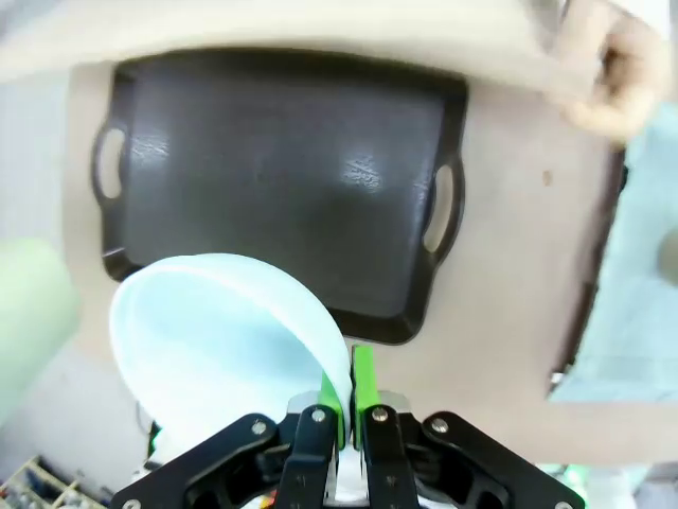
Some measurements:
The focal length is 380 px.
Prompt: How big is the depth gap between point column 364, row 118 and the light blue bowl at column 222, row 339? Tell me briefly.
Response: Approximately 185 mm.

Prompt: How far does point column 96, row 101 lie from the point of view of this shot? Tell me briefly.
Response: About 394 mm.

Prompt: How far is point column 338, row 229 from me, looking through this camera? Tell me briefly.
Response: Maybe 388 mm.

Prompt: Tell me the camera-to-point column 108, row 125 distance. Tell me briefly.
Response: About 375 mm from the camera.

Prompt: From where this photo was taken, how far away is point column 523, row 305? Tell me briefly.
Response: Close to 381 mm.

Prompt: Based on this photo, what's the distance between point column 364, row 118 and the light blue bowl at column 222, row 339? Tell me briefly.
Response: About 266 mm.

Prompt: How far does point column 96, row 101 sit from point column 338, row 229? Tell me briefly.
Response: Estimated: 356 mm.

